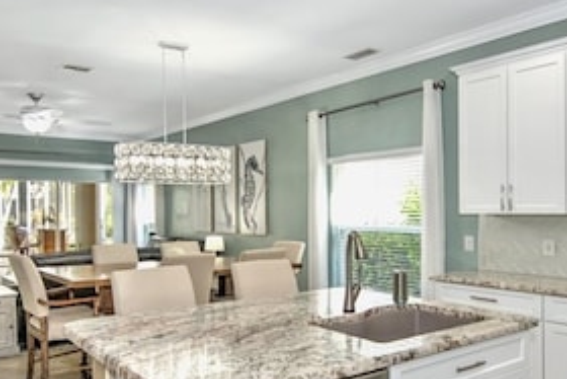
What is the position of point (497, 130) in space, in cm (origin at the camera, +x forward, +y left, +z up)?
(363, -140, 37)

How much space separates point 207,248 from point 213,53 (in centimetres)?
279

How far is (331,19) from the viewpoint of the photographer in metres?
3.76

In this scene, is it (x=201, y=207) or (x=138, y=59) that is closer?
(x=138, y=59)

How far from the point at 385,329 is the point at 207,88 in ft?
13.0

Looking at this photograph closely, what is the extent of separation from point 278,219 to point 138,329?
4.22 metres

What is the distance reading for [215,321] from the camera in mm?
2107

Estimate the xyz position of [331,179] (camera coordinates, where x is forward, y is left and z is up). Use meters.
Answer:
(5.46, -0.46, 0.09)

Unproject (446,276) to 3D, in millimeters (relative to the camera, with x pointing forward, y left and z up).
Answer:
(3625, -1085, -597)

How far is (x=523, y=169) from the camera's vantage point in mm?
3490

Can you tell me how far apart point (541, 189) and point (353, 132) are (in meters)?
2.07

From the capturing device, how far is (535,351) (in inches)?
124

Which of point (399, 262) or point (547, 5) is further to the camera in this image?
point (399, 262)

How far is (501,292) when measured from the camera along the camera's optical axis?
10.8ft

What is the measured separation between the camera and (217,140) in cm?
720

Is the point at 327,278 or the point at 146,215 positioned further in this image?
the point at 146,215

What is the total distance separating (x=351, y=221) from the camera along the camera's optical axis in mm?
5281

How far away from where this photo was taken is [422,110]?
176 inches

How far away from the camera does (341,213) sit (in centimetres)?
538

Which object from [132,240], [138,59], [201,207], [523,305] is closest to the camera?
[523,305]

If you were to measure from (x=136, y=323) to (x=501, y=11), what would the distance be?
122 inches

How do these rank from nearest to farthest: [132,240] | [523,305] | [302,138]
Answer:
[523,305] → [302,138] → [132,240]

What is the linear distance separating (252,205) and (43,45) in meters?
3.05
